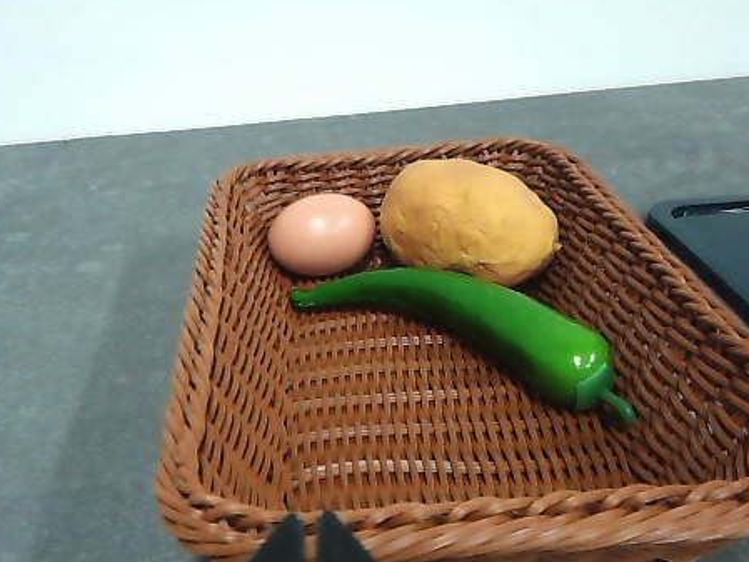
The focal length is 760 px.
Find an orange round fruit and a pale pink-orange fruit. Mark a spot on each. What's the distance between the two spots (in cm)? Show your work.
Orange round fruit: at (469, 220), depth: about 36.0 cm
Pale pink-orange fruit: at (319, 232), depth: about 39.5 cm
Offset across the image: about 7.1 cm
Depth offset = 39.5 - 36.0 = 3.5 cm
Total distance = sqrt(offset across the image^2 + depth offset^2) = sqrt(7.1^2 + 3.5^2) = 7.9 cm
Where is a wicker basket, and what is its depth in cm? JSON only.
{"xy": [267, 454], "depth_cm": 28.6}
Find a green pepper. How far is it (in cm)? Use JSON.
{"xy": [482, 324], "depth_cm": 32.5}
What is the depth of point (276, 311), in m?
0.373
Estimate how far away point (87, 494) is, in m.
0.302
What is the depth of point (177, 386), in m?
0.253
